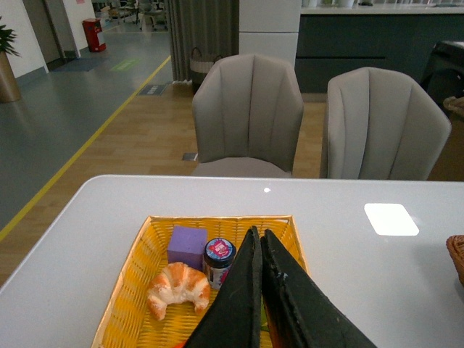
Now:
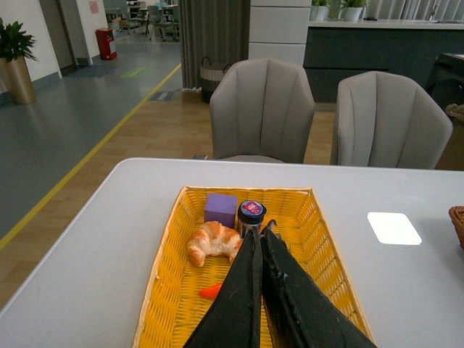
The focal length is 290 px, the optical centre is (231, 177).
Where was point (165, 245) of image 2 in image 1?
[117, 299]
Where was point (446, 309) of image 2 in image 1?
out of view
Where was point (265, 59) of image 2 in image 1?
[251, 55]
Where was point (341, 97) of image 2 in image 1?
[330, 98]
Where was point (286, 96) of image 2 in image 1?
[273, 96]
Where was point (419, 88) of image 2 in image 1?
[415, 85]
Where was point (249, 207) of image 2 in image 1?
[217, 248]
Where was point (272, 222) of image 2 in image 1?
hidden
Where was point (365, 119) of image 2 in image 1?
[357, 121]
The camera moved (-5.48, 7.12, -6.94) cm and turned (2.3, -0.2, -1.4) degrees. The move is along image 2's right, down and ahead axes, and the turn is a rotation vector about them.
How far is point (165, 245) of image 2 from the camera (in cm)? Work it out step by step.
In image 1: (117, 299)
Lens distortion: small
Corrected for the turn = (117, 299) rotated by (-2.3, 0.2, 1.4) degrees = (113, 310)
Shift in y = 310 - 245 = 65 px
Pixels from centre = 310 - 177 = 133 px
Depth = (focal length * move down - pixels from centre * move ahead) / shift = (290 * 7.12 - 133 * (-6.94)) / 65 = (2064.8 - (-923.02)) / 65 = 2987.82 / 65 = 46.0 cm
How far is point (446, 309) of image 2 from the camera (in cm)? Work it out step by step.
In image 1: out of view, so can't triangulate
Depth ~ 44.2 cm
